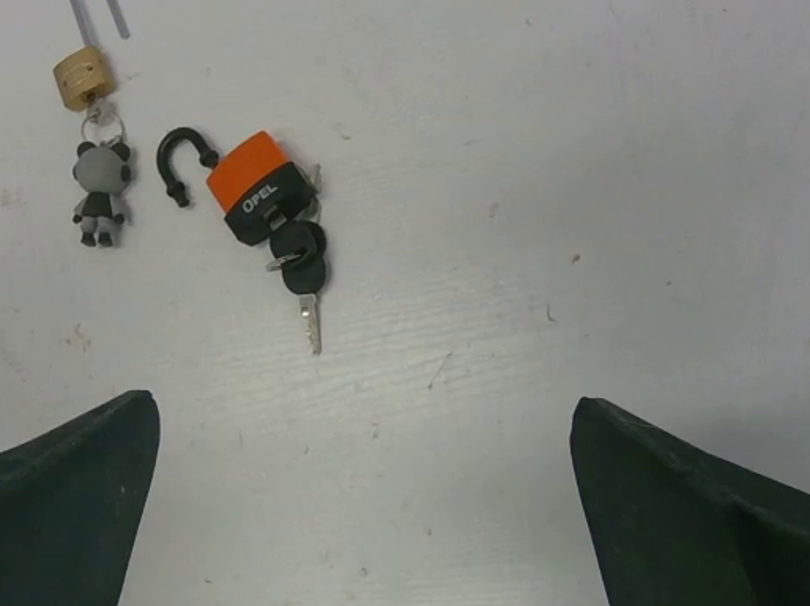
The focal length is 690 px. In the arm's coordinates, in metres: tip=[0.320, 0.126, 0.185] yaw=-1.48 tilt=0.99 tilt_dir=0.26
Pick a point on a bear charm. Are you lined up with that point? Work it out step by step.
Bear charm: pixel (101, 188)
Spot straight below the gripper: (462, 401)
Offset right in the picture ≈ -0.193 m
Offset up in the picture ≈ 0.114 m
Picture right, in the arm's axes = (cos(yaw), sin(yaw)) = (cos(-1.48), sin(-1.48)) = (0.091, -0.996)
Picture up, in the arm's axes = (-sin(yaw), cos(yaw)) = (0.996, 0.091)
Move = offset right × picture right + offset up × picture up = -0.193 × (0.091, -0.996) + 0.114 × (0.996, 0.091) = (0.096, 0.203) m
New position = tip + move = (0.320, 0.126) + (0.096, 0.203) = (0.416, 0.329) m
Distance to move = √(0.096² + 0.203²) = 0.225 m
Lined up (within 0.02 m)? 0.225 ≥ 0.02, so no
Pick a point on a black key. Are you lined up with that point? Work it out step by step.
Black key: pixel (301, 268)
Spot straight below the gripper: (462, 401)
Offset right in the picture ≈ -0.077 m
Offset up in the picture ≈ 0.065 m
Picture right, in the arm's axes = (cos(yaw), sin(yaw)) = (cos(-1.48), sin(-1.48)) = (0.091, -0.996)
Picture up, in the arm's axes = (-sin(yaw), cos(yaw)) = (0.996, 0.091)
Move = offset right × picture right + offset up × picture up = -0.077 × (0.091, -0.996) + 0.065 × (0.996, 0.091) = (0.058, 0.083) m
New position = tip + move = (0.320, 0.126) + (0.058, 0.083) = (0.378, 0.209) m
Distance to move = √(0.058² + 0.083²) = 0.101 m
Lined up (within 0.02 m)? 0.101 ≥ 0.02, so no
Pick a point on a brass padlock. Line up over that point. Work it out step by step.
Brass padlock: pixel (82, 77)
Spot straight below the gripper: (462, 401)
Offset right in the picture ≈ -0.211 m
Offset up in the picture ≈ 0.181 m
Picture right, in the arm's axes = (cos(yaw), sin(yaw)) = (cos(-1.48), sin(-1.48)) = (0.091, -0.996)
Picture up, in the arm's axes = (-sin(yaw), cos(yaw)) = (0.996, 0.091)
Move = offset right × picture right + offset up × picture up = -0.211 × (0.091, -0.996) + 0.181 × (0.996, 0.091) = (0.161, 0.227) m
New position = tip + move = (0.320, 0.126) + (0.161, 0.227) = (0.481, 0.353) m
Distance to move = √(0.161² + 0.227²) = 0.278 m
Lined up to begin with (within 0.02 m)? 0.278 ≥ 0.02, so no
